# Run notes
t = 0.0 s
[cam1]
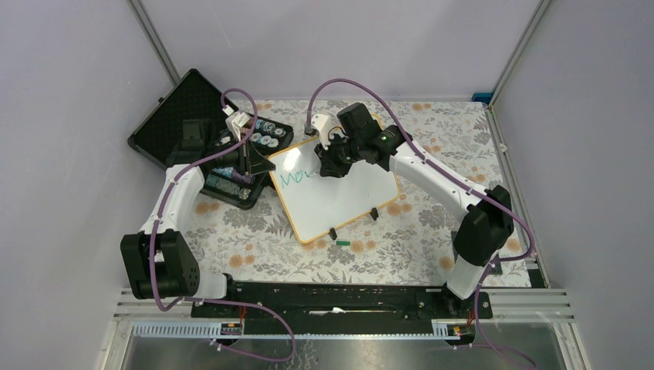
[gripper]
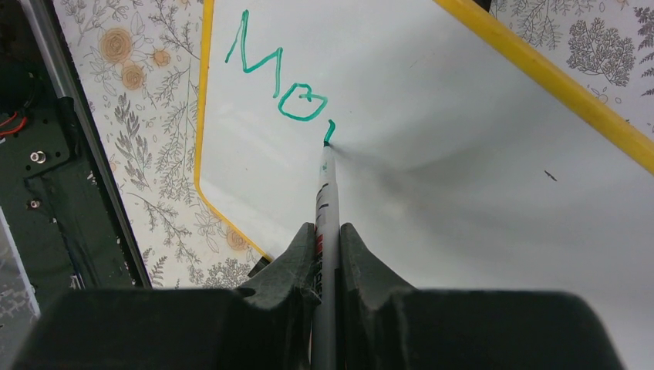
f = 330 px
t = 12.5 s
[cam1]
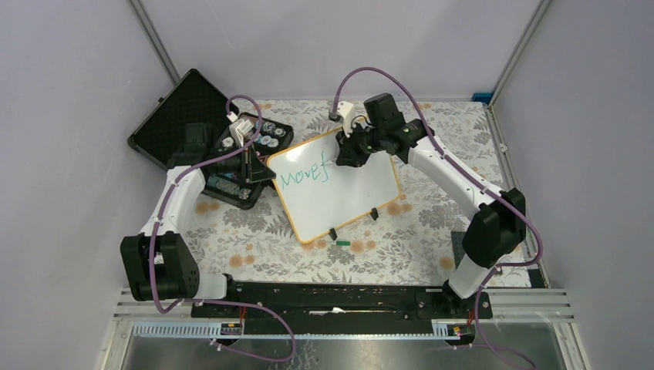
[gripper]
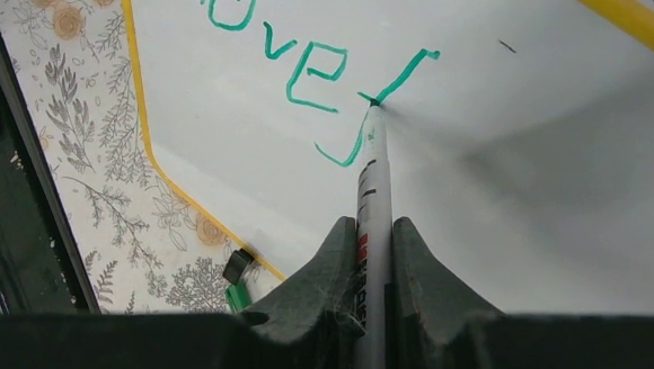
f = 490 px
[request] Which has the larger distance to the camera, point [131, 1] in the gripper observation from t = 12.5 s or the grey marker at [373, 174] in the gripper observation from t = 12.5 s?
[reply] point [131, 1] in the gripper observation from t = 12.5 s
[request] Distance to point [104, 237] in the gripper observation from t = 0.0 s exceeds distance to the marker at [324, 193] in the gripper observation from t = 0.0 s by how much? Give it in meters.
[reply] approximately 0.225 m
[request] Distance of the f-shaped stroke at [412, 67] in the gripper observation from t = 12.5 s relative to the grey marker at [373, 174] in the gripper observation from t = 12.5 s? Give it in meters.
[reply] approximately 0.041 m
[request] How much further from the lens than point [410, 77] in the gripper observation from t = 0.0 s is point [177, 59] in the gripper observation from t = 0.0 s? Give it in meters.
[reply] approximately 0.232 m
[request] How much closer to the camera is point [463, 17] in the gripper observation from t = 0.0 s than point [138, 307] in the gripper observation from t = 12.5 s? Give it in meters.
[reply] 0.298 m
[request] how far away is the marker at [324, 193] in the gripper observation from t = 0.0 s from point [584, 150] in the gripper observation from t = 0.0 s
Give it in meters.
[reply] approximately 0.097 m
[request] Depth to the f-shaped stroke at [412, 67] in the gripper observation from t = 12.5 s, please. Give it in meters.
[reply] approximately 0.161 m
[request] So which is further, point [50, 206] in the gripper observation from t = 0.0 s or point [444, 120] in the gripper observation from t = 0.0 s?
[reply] point [50, 206] in the gripper observation from t = 0.0 s
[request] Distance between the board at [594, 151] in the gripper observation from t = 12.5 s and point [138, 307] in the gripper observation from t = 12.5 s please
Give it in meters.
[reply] approximately 0.368 m
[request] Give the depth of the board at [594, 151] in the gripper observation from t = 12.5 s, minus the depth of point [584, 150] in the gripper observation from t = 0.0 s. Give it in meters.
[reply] 0.029 m
